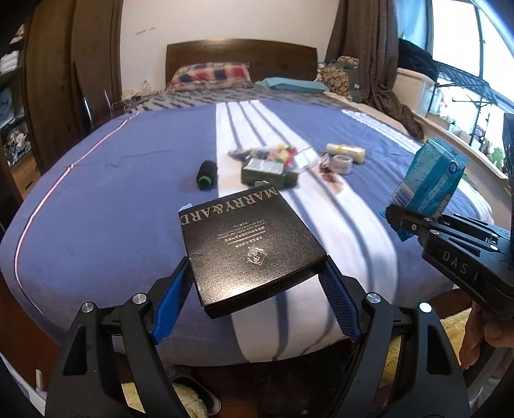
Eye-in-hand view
the black box near 249,247 how wide
Give it in cm. Tell me briefly. -> Around 6.8 centimeters across.
Roughly how far is the black box near 249,247 from the bed cover near 95,232 in the actual scene? Give it in cm. Tell me briefly. -> approx 22.9 centimeters
Pick the nearer of the bed cover and the black box near 249,247. Tell me briefly. -> The black box, it seems.
